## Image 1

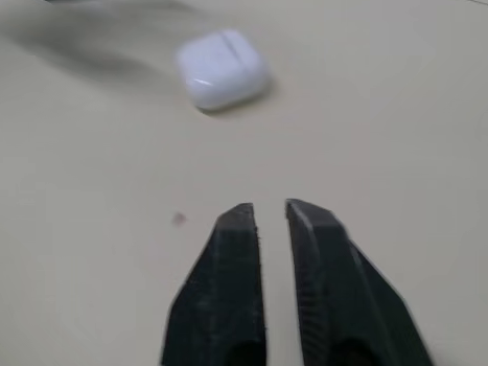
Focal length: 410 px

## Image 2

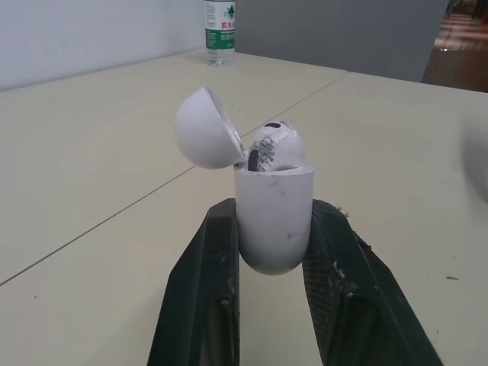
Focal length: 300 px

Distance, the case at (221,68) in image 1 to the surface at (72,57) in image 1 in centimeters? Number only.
10.7
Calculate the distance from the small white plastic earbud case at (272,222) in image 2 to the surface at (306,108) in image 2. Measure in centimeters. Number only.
40.7
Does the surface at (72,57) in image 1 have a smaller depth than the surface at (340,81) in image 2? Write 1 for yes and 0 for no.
1
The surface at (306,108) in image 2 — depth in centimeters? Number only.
45.1
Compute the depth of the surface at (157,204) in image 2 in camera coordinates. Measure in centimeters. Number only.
24.9
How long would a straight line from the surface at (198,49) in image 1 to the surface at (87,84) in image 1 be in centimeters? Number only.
6.8
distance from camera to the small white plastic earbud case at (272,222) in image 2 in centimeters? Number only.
7.2
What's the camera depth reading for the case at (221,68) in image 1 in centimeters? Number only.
21.0
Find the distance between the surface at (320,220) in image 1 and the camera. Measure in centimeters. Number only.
8.2
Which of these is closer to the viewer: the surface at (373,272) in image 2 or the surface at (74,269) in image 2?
surface at (373,272) in image 2
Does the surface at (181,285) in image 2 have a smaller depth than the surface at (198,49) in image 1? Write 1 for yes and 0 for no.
1
